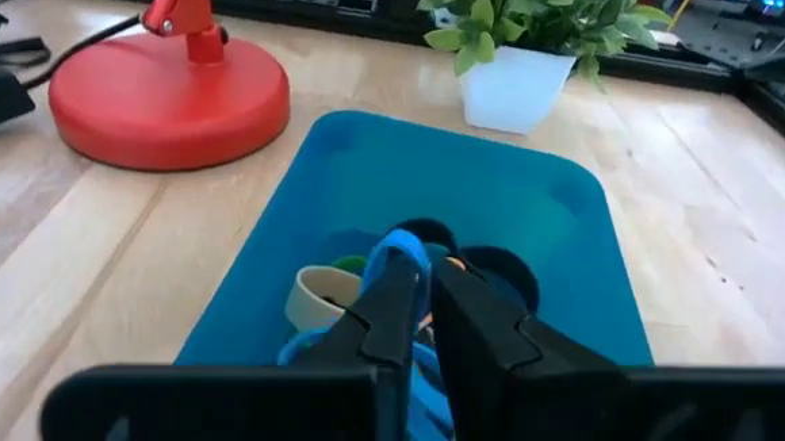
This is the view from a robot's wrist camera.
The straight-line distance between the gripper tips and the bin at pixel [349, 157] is 116 mm.
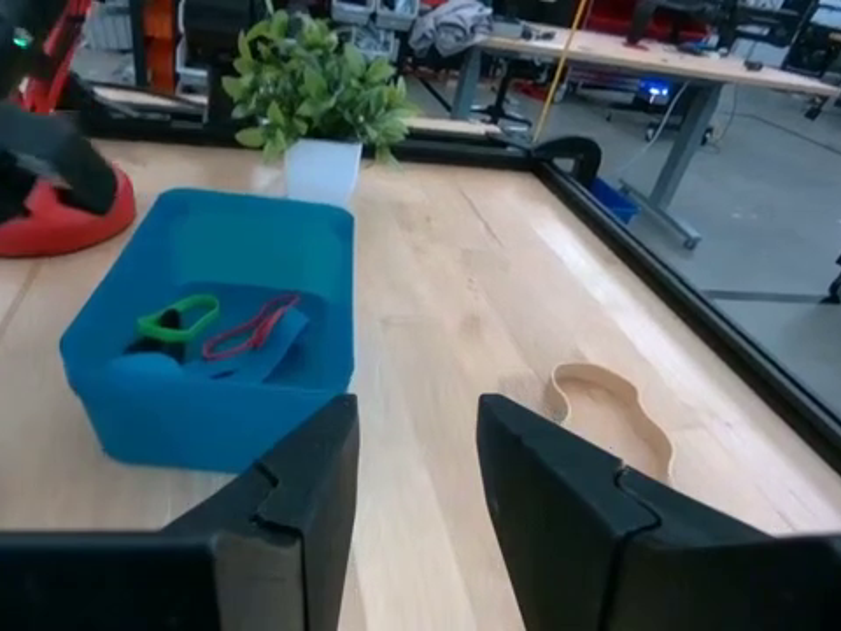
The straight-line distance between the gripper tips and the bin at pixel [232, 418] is 161 mm.
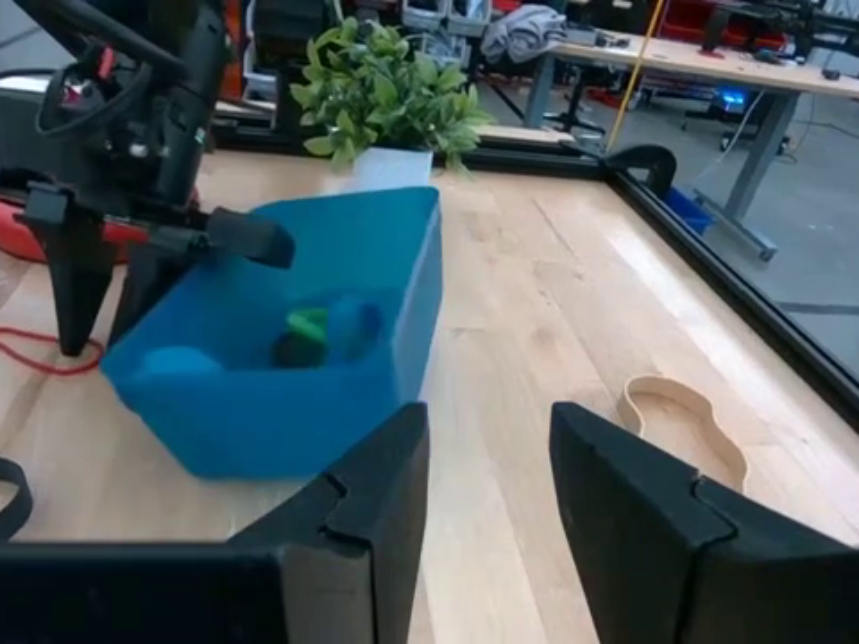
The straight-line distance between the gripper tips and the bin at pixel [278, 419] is 160 mm.
